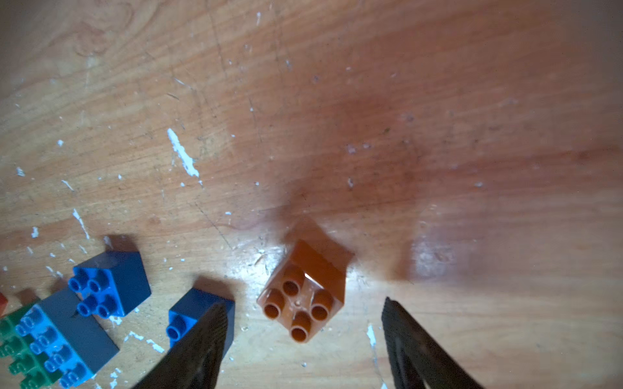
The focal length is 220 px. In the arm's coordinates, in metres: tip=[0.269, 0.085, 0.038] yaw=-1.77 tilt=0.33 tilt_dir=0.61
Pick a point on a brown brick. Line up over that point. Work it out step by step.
Brown brick: at (301, 292)
Going straight down, the gripper lands at: (308, 306)
Gap right in the image ≈ -0.004 m
Gap up in the image ≈ 0.005 m
Image right, in the arm's axes = (cos(yaw), sin(yaw)) = (cos(-1.77), sin(-1.77)) = (-0.198, -0.980)
Image up, in the arm's axes = (-sin(yaw), cos(yaw)) = (0.980, -0.198)
Move = gap right · image right + gap up · image up = -0.004 · (-0.198, -0.980) + 0.005 · (0.980, -0.198) = (0.006, 0.003) m
Target = tip + move = (0.269, 0.085) + (0.006, 0.003) = (0.275, 0.088) m
Length of the move = √(0.006² + 0.003²) = 0.007 m
Lined up before the move (within 0.02 m)? 0.007 < 0.02, so yes
